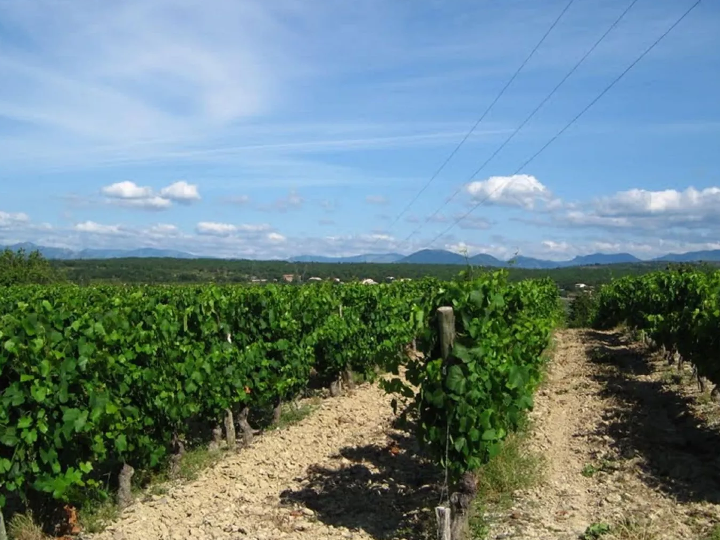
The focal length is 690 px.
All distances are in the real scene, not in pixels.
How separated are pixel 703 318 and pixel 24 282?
37864 mm

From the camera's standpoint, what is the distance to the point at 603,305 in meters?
31.9

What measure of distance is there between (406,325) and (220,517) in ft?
27.2

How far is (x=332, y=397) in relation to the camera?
12.0 m

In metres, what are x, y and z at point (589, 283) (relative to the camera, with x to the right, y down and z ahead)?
(16.87, 0.98, 51.33)

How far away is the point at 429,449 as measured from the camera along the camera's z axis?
5851 millimetres

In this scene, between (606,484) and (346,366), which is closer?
(606,484)

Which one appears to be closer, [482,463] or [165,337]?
[482,463]

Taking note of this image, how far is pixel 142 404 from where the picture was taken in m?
7.25

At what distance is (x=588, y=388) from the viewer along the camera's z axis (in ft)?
42.5

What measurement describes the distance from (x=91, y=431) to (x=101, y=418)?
0.13 m

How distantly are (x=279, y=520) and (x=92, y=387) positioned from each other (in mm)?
2043

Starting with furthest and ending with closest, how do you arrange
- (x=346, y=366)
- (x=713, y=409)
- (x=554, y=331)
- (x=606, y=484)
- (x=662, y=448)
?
1. (x=554, y=331)
2. (x=346, y=366)
3. (x=713, y=409)
4. (x=662, y=448)
5. (x=606, y=484)

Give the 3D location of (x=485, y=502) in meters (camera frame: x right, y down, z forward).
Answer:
(1.16, 2.16, 6.44)

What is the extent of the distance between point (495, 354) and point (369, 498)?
2.06m

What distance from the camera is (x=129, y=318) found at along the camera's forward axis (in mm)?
7785

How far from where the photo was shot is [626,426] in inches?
369

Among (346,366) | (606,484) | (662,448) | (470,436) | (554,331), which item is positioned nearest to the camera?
(470,436)

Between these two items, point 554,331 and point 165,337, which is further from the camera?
point 554,331

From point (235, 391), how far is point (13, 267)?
36.6m

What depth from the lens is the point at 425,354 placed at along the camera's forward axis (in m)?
5.68

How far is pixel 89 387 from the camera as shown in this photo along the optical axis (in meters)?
5.94

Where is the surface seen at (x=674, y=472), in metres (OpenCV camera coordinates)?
(3.23, 2.09, 7.23)
